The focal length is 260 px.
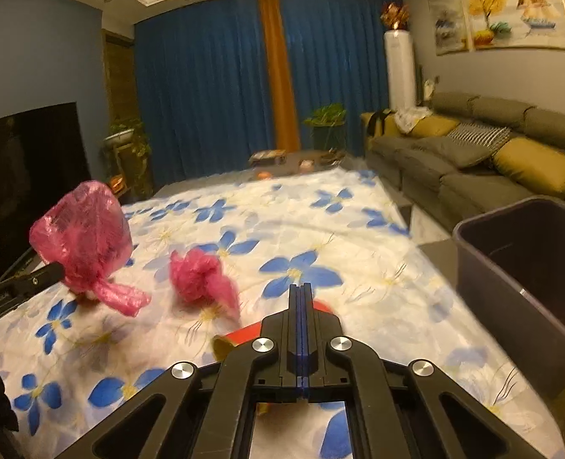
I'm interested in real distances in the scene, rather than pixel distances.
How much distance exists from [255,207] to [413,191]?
5.320ft

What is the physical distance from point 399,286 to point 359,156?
127.48 inches

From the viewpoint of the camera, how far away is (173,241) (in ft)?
1.376

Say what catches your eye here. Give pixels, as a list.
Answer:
- bin (554,266)
- red cup (250,332)

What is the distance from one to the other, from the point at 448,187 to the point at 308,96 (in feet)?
7.372

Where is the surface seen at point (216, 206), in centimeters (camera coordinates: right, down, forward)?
(-13.8, -4.9, 53.4)

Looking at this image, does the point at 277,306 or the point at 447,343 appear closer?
the point at 447,343

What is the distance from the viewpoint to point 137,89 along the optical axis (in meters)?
2.689

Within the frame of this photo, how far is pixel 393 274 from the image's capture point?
0.275 metres

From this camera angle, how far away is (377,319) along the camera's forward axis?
224 millimetres

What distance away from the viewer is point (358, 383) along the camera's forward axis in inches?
2.34

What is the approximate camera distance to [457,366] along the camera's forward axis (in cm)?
15.5

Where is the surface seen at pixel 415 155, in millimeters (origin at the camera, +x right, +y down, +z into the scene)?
(966, -542, 1674)

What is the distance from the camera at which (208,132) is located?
9.957ft

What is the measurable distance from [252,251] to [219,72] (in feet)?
10.290

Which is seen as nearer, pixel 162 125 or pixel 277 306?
pixel 277 306

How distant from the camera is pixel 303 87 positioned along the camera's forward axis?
2.845 m
